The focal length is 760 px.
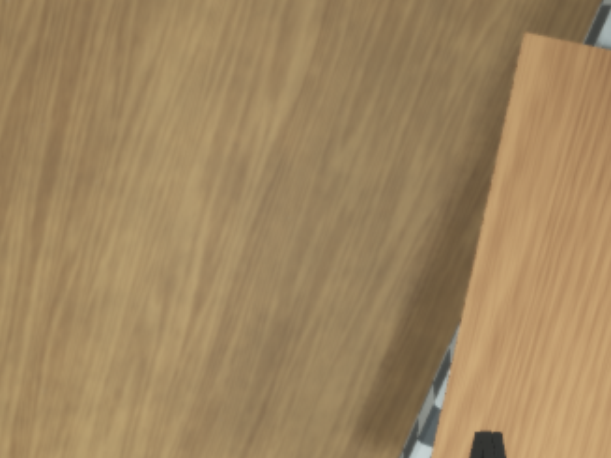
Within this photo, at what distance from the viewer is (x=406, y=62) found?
0.895m

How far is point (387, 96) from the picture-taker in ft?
2.978

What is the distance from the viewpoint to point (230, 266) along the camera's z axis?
993 millimetres

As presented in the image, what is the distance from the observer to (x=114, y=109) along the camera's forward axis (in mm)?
962

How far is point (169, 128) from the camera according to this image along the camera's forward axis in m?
0.958
